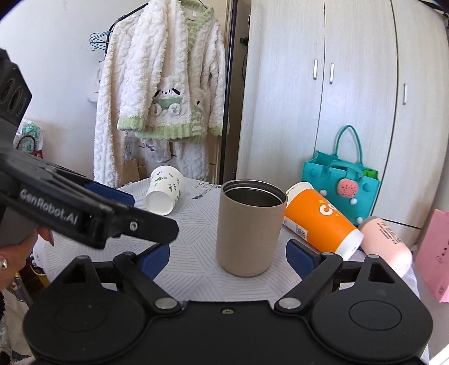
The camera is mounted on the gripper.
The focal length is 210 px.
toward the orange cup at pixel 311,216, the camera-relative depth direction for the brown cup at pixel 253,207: farther
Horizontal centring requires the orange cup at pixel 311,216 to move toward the left.
